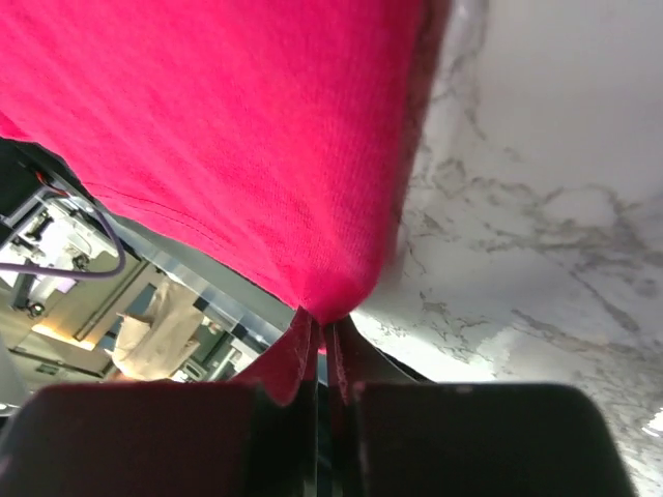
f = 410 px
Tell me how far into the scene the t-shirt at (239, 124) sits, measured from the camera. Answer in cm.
7.3 centimetres

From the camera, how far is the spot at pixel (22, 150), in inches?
14.8 inches

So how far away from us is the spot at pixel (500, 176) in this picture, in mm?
50 millimetres

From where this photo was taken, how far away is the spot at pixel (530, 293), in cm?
6.8 centimetres

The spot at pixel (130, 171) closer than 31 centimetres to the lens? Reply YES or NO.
YES

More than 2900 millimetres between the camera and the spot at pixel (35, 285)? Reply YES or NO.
NO

